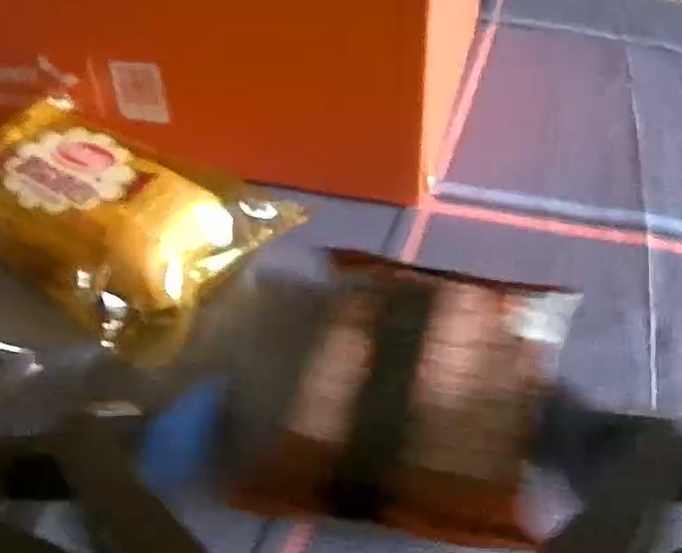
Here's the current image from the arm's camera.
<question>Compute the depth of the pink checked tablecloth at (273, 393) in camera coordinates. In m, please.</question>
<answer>I'd need a view that shows the pink checked tablecloth, and this one doesn't.</answer>
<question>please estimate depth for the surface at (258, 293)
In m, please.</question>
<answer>0.196 meters</answer>
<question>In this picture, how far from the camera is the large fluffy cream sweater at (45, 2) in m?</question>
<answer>No large fluffy cream sweater in view, so I can't say.</answer>
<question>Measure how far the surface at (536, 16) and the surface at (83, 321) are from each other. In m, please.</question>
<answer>0.288 meters</answer>
